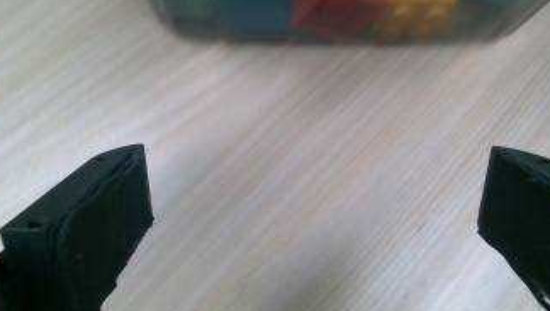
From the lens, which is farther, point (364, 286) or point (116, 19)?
point (116, 19)

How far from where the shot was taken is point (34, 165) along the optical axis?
0.160 meters

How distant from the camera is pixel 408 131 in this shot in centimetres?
17.3

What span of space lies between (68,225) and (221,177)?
0.323 ft

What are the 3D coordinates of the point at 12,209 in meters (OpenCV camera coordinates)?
(-0.107, 0.022, 0.152)

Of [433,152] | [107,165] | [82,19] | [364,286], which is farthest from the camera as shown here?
[82,19]

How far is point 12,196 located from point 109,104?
54mm

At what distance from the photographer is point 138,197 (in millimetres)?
88

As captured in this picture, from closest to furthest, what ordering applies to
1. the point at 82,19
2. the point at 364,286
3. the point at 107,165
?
the point at 107,165, the point at 364,286, the point at 82,19

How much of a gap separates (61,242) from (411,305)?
0.424ft

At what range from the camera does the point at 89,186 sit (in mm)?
73

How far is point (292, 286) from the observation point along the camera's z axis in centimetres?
14.6

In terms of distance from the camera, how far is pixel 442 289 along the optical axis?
0.483 ft

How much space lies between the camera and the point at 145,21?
192 mm

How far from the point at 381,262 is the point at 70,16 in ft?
0.636

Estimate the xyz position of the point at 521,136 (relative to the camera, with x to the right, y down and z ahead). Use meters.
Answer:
(0.120, -0.009, 0.175)

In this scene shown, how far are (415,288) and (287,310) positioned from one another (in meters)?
0.051

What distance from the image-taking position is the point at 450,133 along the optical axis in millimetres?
174

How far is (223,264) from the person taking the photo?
148mm

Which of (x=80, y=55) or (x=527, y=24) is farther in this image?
(x=527, y=24)

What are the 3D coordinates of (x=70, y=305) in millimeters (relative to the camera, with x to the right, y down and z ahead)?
(-34, 25, 63)

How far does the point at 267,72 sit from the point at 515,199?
128mm

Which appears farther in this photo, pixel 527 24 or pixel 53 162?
pixel 527 24
